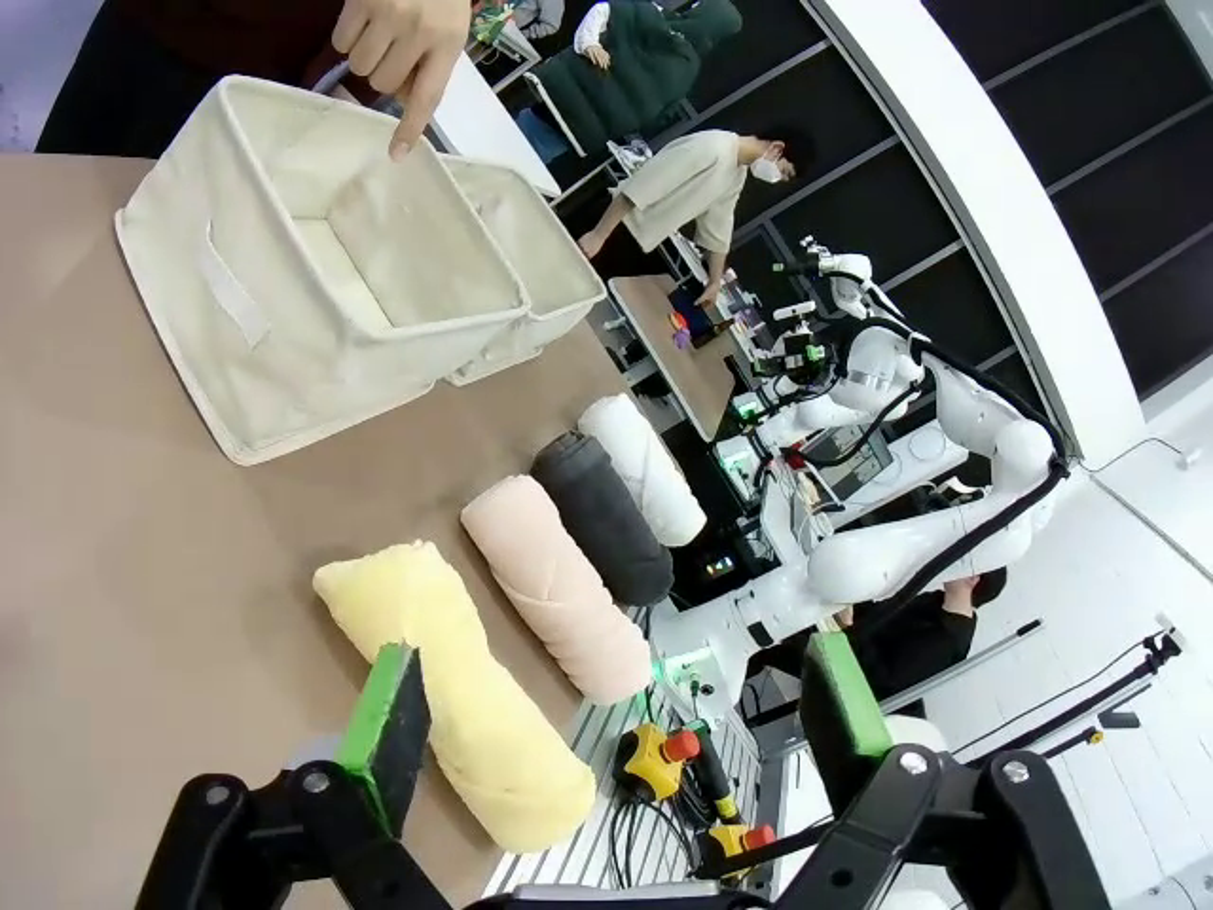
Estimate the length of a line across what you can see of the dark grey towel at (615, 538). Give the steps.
Real size ≈ 20.4 cm
Opposite edges: (554, 440), (655, 600)
Size in pixels = sqrt((655 - 554)^2 + (600 - 440)^2) = 189 px
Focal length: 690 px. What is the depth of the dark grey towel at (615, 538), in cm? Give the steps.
Distance = focal length * real size / size in pixels = 690 * 20.4 / 189 = 74.5 cm
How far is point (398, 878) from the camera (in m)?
0.074
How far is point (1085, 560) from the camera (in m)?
3.122
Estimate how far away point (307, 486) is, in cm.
44.5
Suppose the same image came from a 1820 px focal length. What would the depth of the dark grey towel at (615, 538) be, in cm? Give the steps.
Distance = focal length * real size / size in pixels = 1820 * 20.4 / 189 = 196.4 cm
